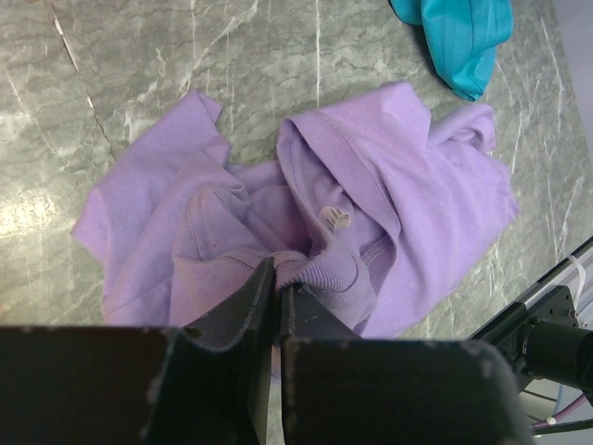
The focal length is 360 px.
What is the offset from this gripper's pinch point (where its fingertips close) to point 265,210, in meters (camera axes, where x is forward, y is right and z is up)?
(0.096, -0.014, 0.027)

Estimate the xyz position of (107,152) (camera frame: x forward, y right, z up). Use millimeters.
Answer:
(233, -122, 47)

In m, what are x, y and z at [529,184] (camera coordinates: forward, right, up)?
(0.447, 0.292, 0.050)

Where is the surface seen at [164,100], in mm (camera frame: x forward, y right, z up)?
(251, -91, 86)

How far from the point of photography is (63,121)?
222mm

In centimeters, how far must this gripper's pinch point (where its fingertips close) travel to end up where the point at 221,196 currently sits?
8.1

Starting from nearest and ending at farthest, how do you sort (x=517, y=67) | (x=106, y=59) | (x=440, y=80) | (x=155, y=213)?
(x=155, y=213) < (x=106, y=59) < (x=440, y=80) < (x=517, y=67)

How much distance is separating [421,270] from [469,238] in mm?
53

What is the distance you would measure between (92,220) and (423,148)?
21.8cm

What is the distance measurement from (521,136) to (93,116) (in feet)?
1.517

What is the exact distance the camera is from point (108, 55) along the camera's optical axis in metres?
0.235

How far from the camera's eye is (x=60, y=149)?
221 mm

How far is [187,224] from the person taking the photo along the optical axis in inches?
7.98

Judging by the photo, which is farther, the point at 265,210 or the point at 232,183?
the point at 265,210

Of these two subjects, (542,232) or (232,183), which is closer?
(232,183)

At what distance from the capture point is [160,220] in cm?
20.6

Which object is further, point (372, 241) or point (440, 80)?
point (440, 80)

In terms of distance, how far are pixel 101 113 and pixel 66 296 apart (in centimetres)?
11.7

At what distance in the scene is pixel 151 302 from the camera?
0.200 meters

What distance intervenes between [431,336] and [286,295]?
0.997 ft

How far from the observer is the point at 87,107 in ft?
0.750

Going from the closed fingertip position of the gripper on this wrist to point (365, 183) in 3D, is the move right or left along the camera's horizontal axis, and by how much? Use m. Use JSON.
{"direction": "right", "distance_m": 0.054}

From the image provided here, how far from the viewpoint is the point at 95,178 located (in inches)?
9.03

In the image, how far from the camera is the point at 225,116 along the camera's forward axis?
0.271 meters

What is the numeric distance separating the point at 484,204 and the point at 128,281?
0.899 ft

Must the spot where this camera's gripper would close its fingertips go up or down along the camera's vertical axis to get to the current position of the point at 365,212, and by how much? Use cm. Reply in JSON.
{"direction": "up", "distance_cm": 2.6}

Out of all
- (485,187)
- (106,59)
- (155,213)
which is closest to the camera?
(155,213)
